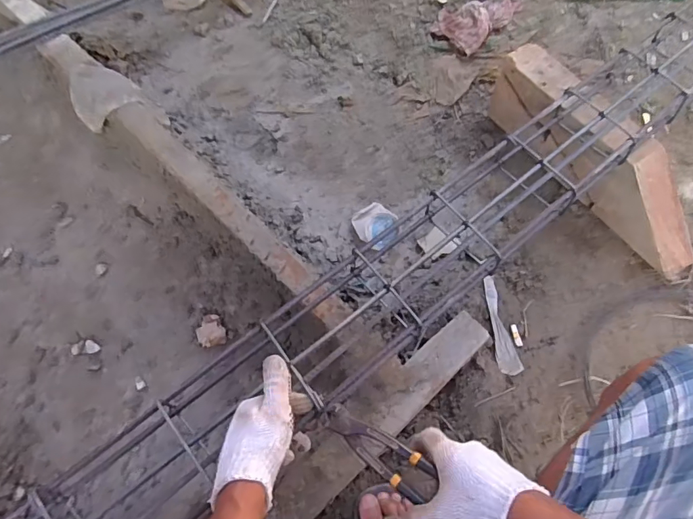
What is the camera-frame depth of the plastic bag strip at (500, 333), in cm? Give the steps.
Edge pixels: (483, 279), (516, 376)
True size across the line of sight ≈ 18.3 cm
Size in the image = √((516 - 483)² + (376 - 279)²) = 102 px
Focal length ≈ 470 px
Distance = focal length · true size / size in the image = 470 · 18.3 / 102 = 84.3 cm
